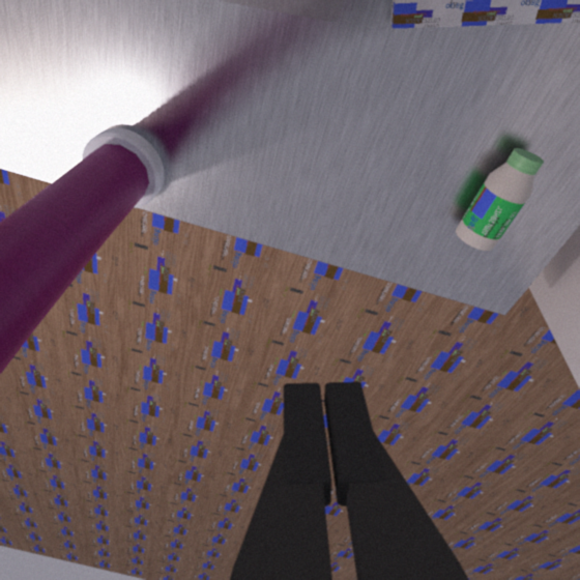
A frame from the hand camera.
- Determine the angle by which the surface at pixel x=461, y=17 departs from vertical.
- approximately 90°
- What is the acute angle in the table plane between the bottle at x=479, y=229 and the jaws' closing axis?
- approximately 74°
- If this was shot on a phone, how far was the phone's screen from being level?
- approximately 39°
